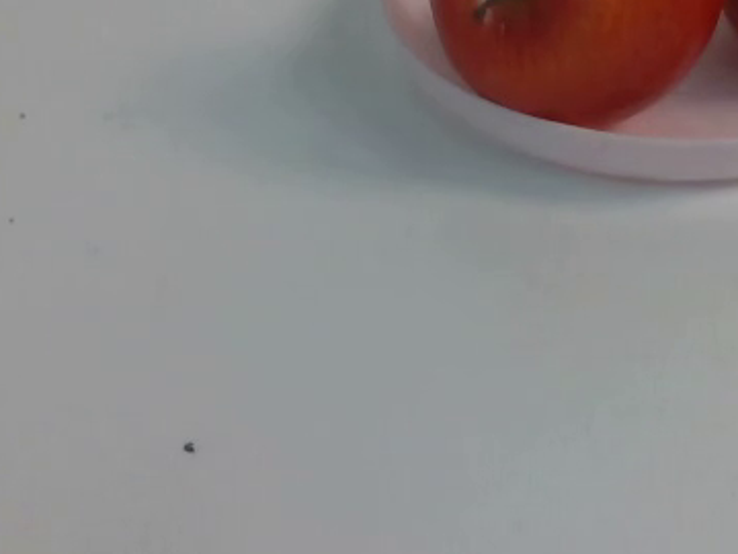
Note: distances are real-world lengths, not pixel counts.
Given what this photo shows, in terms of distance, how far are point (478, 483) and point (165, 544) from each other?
0.069 m

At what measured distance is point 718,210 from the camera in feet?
1.093

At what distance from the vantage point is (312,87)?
39.4 centimetres

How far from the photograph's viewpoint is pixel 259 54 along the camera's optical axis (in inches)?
16.19

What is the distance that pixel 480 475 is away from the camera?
273 millimetres

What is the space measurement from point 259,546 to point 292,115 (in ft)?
0.525

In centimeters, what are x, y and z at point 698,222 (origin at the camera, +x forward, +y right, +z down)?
(33.0, 8.9, -1.5)

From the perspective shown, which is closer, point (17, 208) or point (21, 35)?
point (17, 208)

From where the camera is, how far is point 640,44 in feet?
1.019

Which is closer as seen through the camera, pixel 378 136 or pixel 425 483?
pixel 425 483

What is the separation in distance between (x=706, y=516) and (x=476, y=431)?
5.5cm

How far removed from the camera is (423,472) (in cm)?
27.5

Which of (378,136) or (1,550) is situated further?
(378,136)

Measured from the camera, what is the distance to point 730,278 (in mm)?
313

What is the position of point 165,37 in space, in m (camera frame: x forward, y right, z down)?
(0.423, -0.068, -0.081)

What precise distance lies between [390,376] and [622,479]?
2.43 inches

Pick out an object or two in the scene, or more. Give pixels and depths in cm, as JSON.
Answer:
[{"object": "pink plate", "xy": [691, 130], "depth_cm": 35.2}]

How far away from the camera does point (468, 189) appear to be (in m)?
0.349
